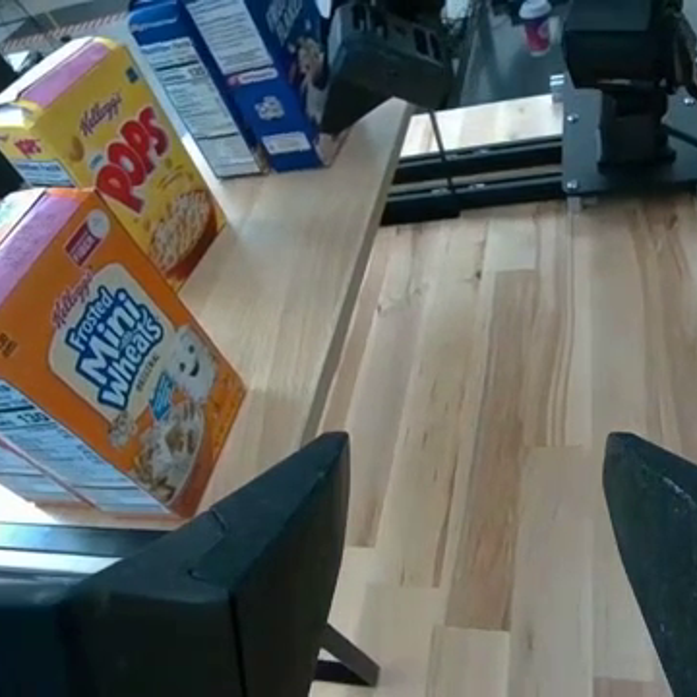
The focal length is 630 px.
the yellow cereal box @ (78, 124) horizontal side vs hand: left
fingertips to the yellow cereal box @ (78, 124) along approach axis (centimetres): 23.0
Up/down to aim the jaws at the yellow cereal box @ (78, 124) (camera frame): up
